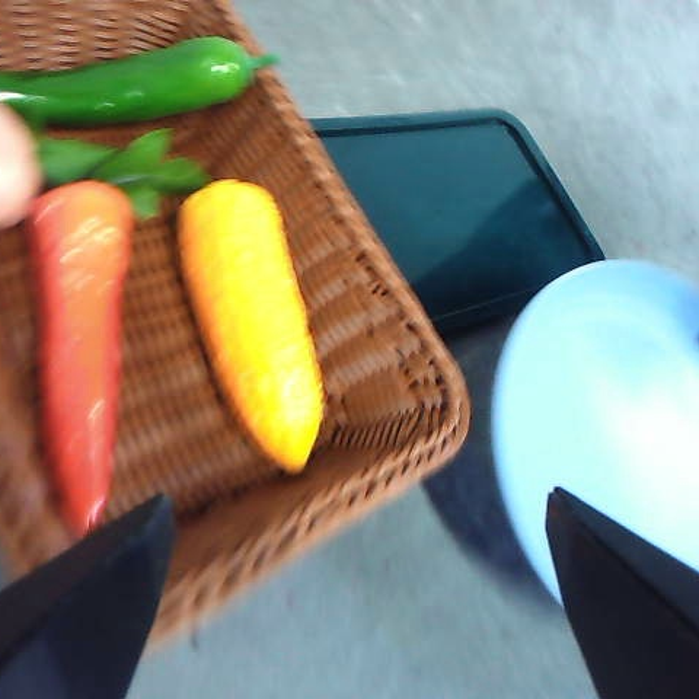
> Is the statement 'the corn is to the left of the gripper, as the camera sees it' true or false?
True.
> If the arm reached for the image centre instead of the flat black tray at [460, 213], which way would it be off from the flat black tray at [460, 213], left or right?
Left.
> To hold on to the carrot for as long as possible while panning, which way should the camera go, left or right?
Left.
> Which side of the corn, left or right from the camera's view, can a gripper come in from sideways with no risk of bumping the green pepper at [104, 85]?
Right.
